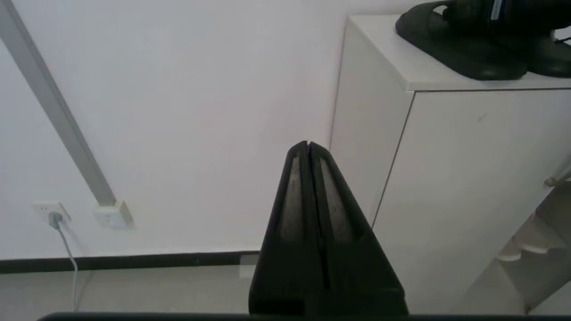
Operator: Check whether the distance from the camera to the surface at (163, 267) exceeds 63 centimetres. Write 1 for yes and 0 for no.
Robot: 1
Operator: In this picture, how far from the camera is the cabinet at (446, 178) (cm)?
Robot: about 36.0 centimetres
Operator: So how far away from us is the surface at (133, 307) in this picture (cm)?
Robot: about 79.1 centimetres
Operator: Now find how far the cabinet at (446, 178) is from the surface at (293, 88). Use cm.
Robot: about 32.0 centimetres
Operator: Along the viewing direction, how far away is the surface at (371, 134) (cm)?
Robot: about 38.5 centimetres
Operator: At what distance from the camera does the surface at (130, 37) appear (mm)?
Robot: about 492 millimetres
